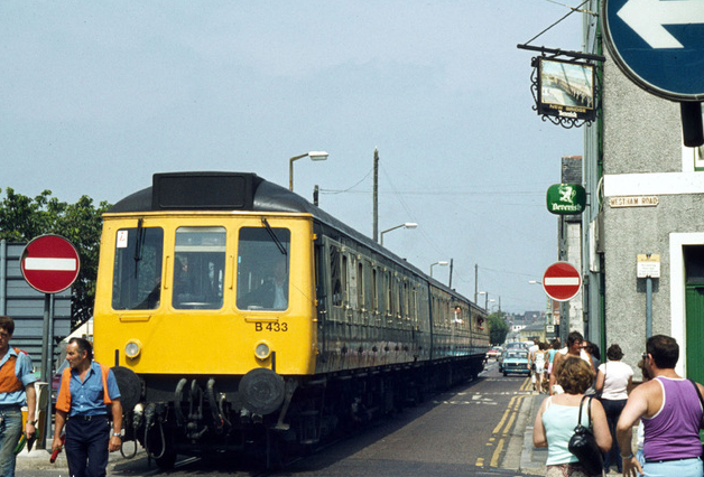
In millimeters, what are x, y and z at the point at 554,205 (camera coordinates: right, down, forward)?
(3471, -567, 19899)

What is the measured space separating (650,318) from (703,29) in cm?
1205

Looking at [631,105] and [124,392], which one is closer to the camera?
[124,392]

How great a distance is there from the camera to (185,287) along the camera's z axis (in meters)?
14.1

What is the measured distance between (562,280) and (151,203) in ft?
24.3

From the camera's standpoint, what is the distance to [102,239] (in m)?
14.6

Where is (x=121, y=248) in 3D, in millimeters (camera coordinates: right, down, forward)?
(-2823, 117, 14306)

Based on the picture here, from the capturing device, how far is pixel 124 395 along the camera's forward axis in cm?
1329

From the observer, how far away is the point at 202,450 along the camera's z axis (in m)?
14.0

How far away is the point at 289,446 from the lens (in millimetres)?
15267

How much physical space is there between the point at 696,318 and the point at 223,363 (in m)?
6.87

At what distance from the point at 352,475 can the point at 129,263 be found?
12.3ft

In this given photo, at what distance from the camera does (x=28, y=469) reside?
14.0 m

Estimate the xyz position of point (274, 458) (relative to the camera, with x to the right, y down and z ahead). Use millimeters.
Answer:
(-961, 2718, 14371)

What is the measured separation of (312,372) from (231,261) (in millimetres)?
1660

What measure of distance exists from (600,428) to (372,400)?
50.3ft

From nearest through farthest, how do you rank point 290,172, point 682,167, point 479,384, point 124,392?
point 124,392 → point 682,167 → point 290,172 → point 479,384

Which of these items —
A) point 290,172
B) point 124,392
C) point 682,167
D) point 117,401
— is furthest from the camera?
point 290,172

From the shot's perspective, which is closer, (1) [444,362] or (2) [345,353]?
(2) [345,353]

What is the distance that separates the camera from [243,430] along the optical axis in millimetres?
14189

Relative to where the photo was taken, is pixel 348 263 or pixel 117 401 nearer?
pixel 117 401

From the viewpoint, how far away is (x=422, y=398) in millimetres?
30492

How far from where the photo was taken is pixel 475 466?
15032mm
